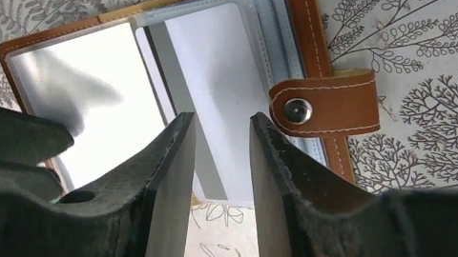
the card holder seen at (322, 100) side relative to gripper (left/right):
right
